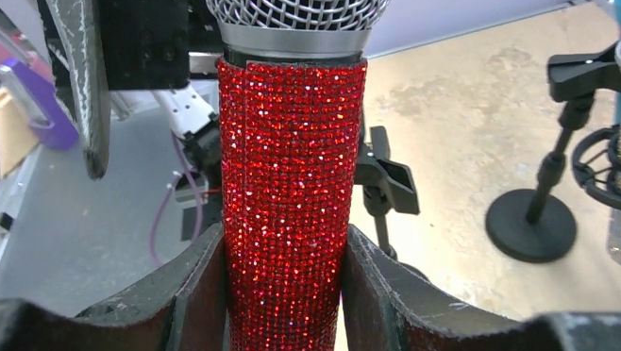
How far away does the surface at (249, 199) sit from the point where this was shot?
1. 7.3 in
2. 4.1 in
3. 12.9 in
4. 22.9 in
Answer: 2. 4.1 in
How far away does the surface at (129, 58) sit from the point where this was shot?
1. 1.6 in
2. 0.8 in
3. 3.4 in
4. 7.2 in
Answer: 4. 7.2 in
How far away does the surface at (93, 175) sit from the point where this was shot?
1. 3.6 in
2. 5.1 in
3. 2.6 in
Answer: 2. 5.1 in
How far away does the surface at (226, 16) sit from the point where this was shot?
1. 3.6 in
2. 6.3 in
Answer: 1. 3.6 in
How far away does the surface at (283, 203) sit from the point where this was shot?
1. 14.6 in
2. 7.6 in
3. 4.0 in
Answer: 3. 4.0 in
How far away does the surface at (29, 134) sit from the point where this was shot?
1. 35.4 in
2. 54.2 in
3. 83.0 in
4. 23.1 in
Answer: 1. 35.4 in
